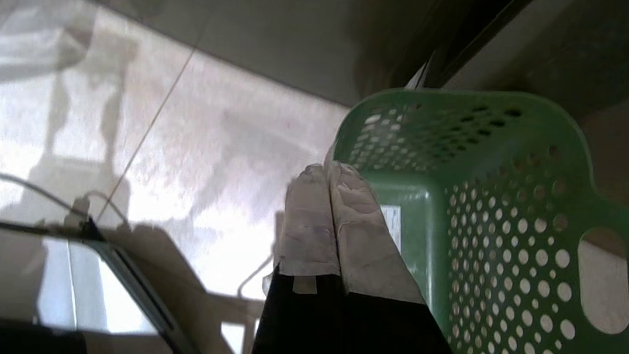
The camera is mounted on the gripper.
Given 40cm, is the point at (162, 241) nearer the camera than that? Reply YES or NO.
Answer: NO
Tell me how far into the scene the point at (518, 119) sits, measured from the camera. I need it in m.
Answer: 0.472m
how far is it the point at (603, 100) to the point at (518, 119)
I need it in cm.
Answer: 8.6cm
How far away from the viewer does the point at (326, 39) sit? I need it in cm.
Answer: 53.7cm
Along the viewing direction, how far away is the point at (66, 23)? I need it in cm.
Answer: 70.9cm
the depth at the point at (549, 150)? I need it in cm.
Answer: 46.9cm
